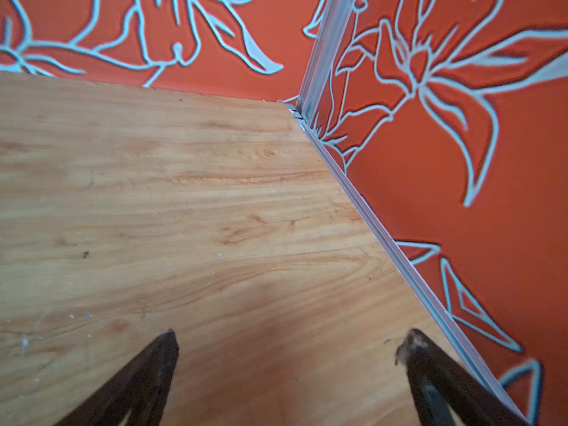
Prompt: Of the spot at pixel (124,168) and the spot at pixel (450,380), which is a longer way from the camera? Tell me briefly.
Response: The spot at pixel (124,168), by depth.

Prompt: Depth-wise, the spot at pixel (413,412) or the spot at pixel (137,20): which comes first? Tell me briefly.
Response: The spot at pixel (413,412), by the look of it.

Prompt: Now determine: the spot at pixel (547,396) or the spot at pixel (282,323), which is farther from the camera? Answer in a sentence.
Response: The spot at pixel (547,396) is further away.

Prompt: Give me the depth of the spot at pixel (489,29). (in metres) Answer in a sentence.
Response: It's 0.238 m away.

